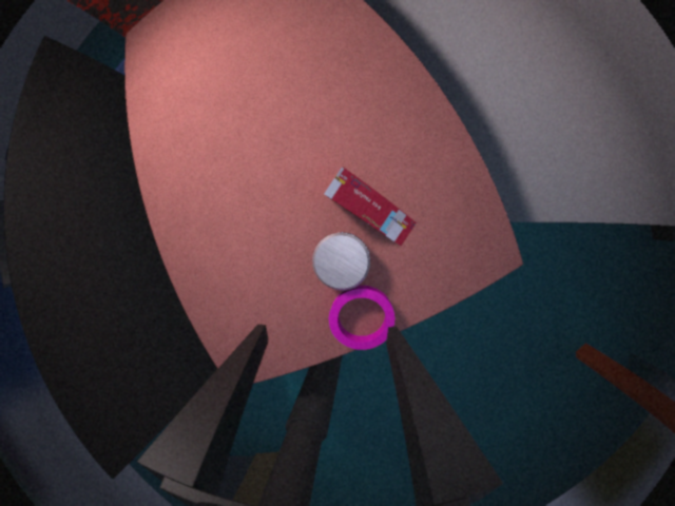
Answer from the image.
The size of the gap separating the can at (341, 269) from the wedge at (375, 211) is 0.026 metres.
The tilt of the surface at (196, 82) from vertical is 90 deg.
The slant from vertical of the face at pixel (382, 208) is 65 deg.
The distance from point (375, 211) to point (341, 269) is 0.097 metres.
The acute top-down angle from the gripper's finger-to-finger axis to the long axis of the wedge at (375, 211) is 33 deg.
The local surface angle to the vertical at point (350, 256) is 90 deg.
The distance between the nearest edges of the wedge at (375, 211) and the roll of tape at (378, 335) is 0.078 metres.
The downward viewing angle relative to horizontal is 81 deg.
